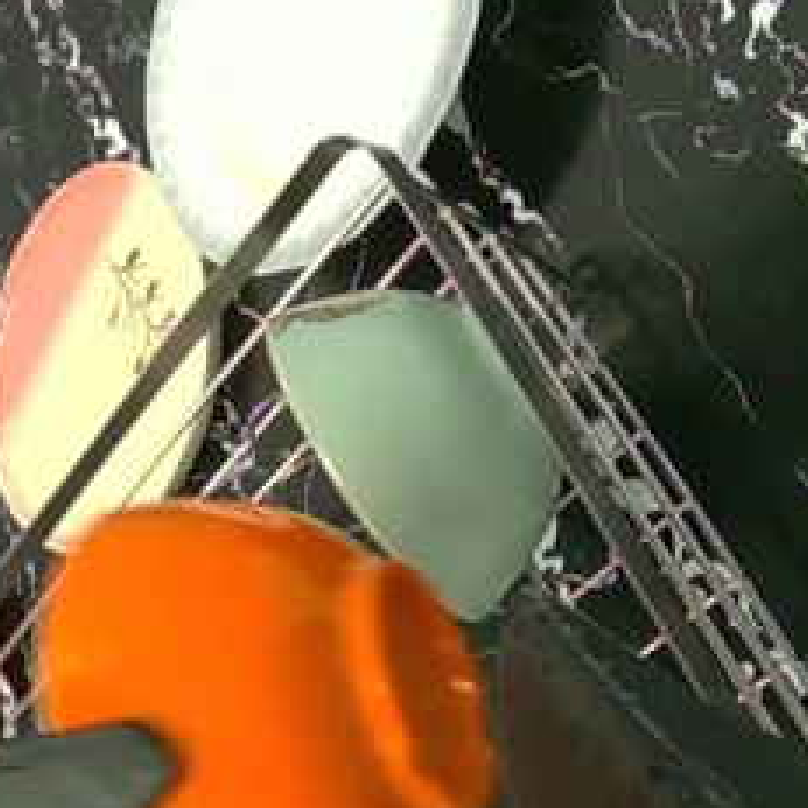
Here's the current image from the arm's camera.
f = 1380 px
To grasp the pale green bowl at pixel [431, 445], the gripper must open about 2.5 in.
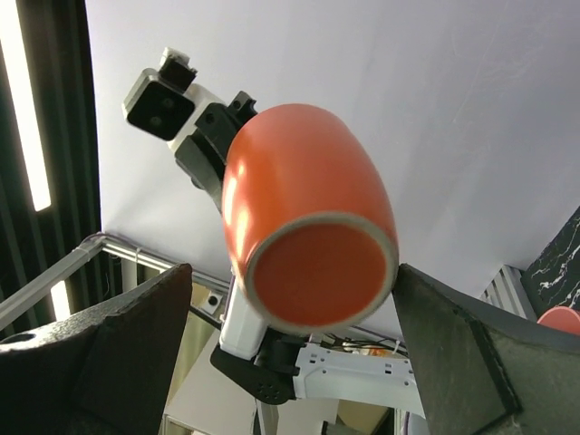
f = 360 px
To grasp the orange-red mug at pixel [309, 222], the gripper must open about 2.6 in.
